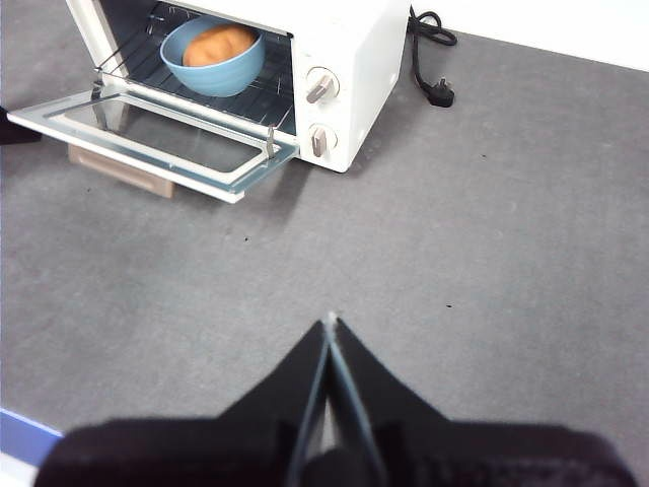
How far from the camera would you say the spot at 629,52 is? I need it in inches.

29.5

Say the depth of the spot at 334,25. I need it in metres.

0.440

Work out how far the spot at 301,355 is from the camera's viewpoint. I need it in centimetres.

10.3

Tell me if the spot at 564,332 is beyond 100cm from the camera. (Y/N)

N

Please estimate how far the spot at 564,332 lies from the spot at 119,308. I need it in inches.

18.8

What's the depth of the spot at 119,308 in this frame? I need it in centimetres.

49.0

